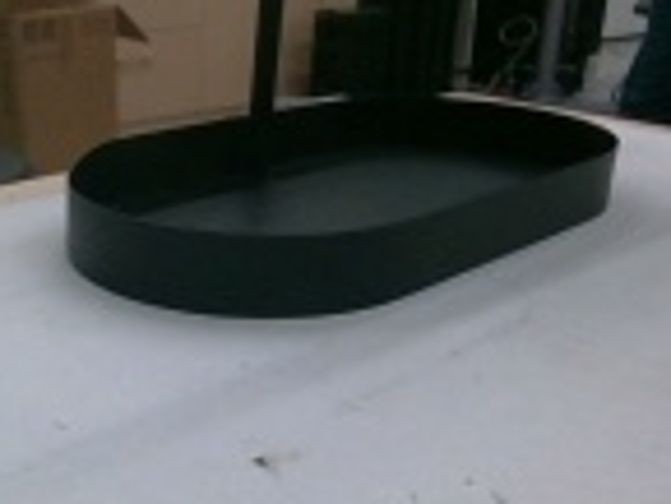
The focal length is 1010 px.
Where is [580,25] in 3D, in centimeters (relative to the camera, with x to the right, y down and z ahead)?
(78.5, -73.0, 349.4)

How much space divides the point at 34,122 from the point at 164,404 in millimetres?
2185

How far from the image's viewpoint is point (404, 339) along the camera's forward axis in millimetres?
337

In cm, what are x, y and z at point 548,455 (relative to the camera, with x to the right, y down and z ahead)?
(5.6, 5.4, 27.1)

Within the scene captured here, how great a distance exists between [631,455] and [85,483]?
0.144m

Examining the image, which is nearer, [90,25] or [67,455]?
[67,455]

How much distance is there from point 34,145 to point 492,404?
220.8 centimetres

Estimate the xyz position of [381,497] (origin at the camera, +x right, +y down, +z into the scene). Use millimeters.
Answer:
(11, 60, 246)

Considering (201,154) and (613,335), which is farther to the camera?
(201,154)

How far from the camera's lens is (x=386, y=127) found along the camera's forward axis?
1.916ft

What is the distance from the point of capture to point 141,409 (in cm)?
27.9

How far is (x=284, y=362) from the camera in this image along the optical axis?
315 mm

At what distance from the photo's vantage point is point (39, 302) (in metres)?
0.348

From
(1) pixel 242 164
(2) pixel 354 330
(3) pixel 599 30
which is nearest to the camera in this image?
(2) pixel 354 330

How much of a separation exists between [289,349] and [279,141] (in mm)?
221

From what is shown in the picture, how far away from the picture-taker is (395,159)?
573mm

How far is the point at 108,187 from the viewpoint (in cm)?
44.0

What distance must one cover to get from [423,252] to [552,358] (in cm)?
6.7

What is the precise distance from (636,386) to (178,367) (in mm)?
140

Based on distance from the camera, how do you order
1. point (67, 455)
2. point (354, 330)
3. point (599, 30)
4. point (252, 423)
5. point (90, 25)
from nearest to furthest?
1. point (67, 455)
2. point (252, 423)
3. point (354, 330)
4. point (90, 25)
5. point (599, 30)

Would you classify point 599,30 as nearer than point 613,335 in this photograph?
No

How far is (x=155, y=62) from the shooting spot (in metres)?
2.974

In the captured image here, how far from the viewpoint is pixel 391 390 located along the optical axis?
30.1 centimetres
